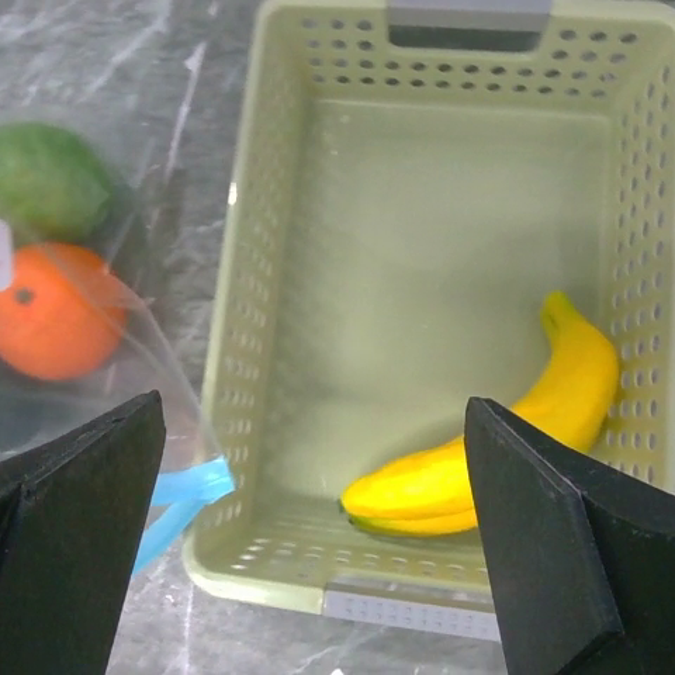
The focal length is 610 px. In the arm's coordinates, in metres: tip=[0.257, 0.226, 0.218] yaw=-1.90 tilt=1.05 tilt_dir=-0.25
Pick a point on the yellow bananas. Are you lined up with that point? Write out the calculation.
Yellow bananas: pixel (561, 400)
Spot straight below the gripper: (373, 429)
Gap right in the picture ~ 0.091 m
Gap up in the picture ~ 0.013 m
Picture right, in the arm's axes = (cos(yaw), sin(yaw)) = (cos(-1.90), sin(-1.90)) = (-0.323, -0.946)
Picture up, in the arm's axes = (-sin(yaw), cos(yaw)) = (0.946, -0.323)
Move = gap right * picture right + gap up * picture up = 0.091 * (-0.323, -0.946) + 0.013 * (0.946, -0.323) = (-0.017, -0.090) m
Goal = tip + move = (0.257, 0.226) + (-0.017, -0.090) = (0.240, 0.136) m
Length of the move = sqrt((-0.017)**2 + (-0.090)**2) = 0.092 m
Lined up (within 0.02 m)? 0.092 >= 0.02, so no
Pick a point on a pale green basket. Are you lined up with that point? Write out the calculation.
Pale green basket: pixel (243, 324)
Spot straight below the gripper: (373, 429)
Gap right in the picture ~ -0.062 m
Gap up in the picture ~ 0.052 m
Picture right, in the arm's axes = (cos(yaw), sin(yaw)) = (cos(-1.90), sin(-1.90)) = (-0.323, -0.946)
Picture up, in the arm's axes = (-sin(yaw), cos(yaw)) = (0.946, -0.323)
Move = gap right * picture right + gap up * picture up = -0.062 * (-0.323, -0.946) + 0.052 * (0.946, -0.323) = (0.069, 0.042) m
Goal = tip + move = (0.257, 0.226) + (0.069, 0.042) = (0.326, 0.268) m
Length of the move = sqrt(0.069**2 + 0.042**2) = 0.081 m
Lined up (within 0.02 m)? 0.081 >= 0.02, so no
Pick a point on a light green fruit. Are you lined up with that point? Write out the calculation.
Light green fruit: pixel (38, 175)
Spot straight below the gripper: (373, 429)
Gap right in the picture ~ -0.173 m
Gap up in the picture ~ 0.132 m
Picture right, in the arm's axes = (cos(yaw), sin(yaw)) = (cos(-1.90), sin(-1.90)) = (-0.323, -0.946)
Picture up, in the arm's axes = (-sin(yaw), cos(yaw)) = (0.946, -0.323)
Move = gap right * picture right + gap up * picture up = -0.173 * (-0.323, -0.946) + 0.132 * (0.946, -0.323) = (0.181, 0.121) m
Goal = tip + move = (0.257, 0.226) + (0.181, 0.121) = (0.438, 0.347) m
Length of the move = sqrt(0.181**2 + 0.121**2) = 0.218 m
Lined up (within 0.02 m)? 0.218 >= 0.02, so no
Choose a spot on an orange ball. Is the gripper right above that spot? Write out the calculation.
Orange ball: pixel (51, 312)
Spot straight below the gripper: (373, 429)
Gap right in the picture ~ -0.161 m
Gap up in the picture ~ 0.057 m
Picture right, in the arm's axes = (cos(yaw), sin(yaw)) = (cos(-1.90), sin(-1.90)) = (-0.323, -0.946)
Picture up, in the arm's axes = (-sin(yaw), cos(yaw)) = (0.946, -0.323)
Move = gap right * picture right + gap up * picture up = -0.161 * (-0.323, -0.946) + 0.057 * (0.946, -0.323) = (0.106, 0.134) m
Goal = tip + move = (0.257, 0.226) + (0.106, 0.134) = (0.363, 0.360) m
Length of the move = sqrt(0.106**2 + 0.134**2) = 0.171 m
Lined up (within 0.02 m)? 0.171 >= 0.02, so no
